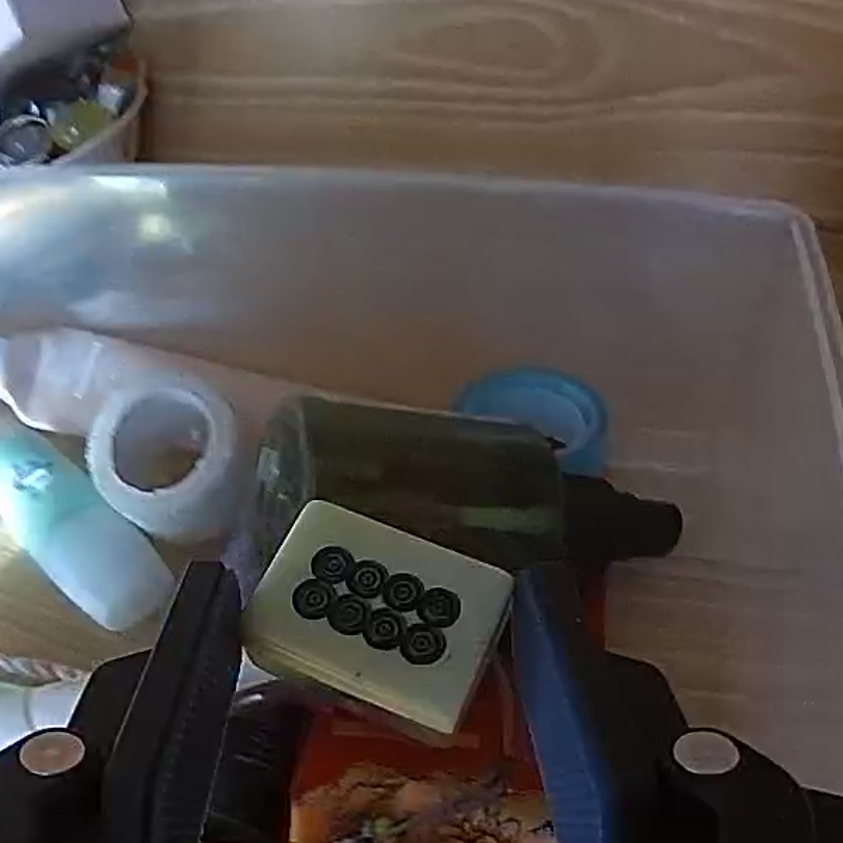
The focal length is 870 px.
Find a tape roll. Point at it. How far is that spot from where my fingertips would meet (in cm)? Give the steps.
Where the fingertips would meet: at (378, 615), depth ≈ 12.9 cm
Tape roll: at (162, 441), depth ≈ 20.7 cm
Forward = object depth - fingertip depth = 20.7 - 12.9 = 7.8 cm
Right of the fingertips ≈ -5.2 cm
Down from the fingertips ≈ -2.1 cm
Distance = √(forward² + right² + down²) = √(7.8² + (-5.2)² + (-2.1)²) = 9.6 cm
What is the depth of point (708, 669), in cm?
17.4
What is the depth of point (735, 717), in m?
0.163
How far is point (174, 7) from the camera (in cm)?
30.8
